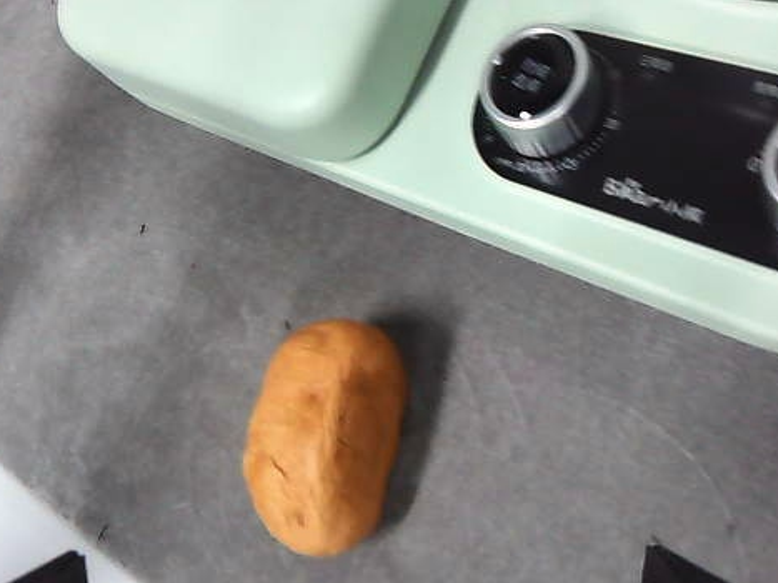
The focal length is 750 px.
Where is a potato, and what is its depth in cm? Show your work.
Position in the image: (325, 422)
Edge pixels: (295, 550), (351, 322)
Apparent span = sqrt((351 - 295)^2 + (550 - 322)^2) = 235 px
Physical span ≈ 9.0 cm
Distance from the camera = focal length * physical span / apparent span = 750 * 9.0 / 235 = 28.7 cm
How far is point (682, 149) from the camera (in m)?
0.219
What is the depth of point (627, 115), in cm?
22.8
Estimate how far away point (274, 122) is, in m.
0.259
